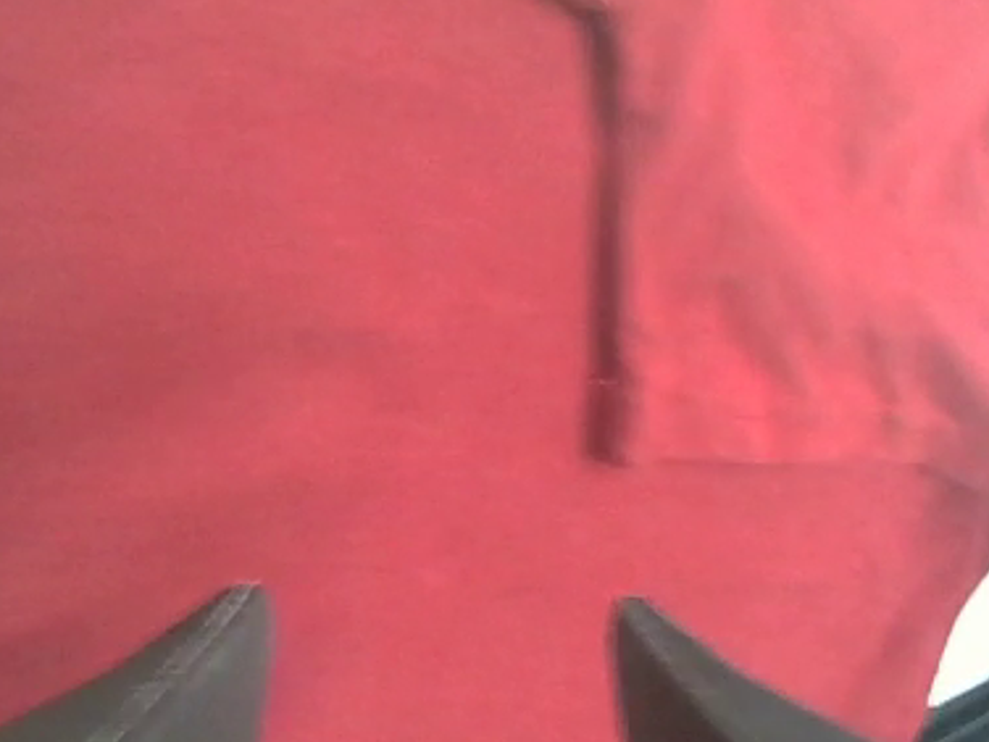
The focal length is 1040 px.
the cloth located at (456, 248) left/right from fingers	Right by 4 millimeters
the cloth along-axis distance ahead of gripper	88 millimeters
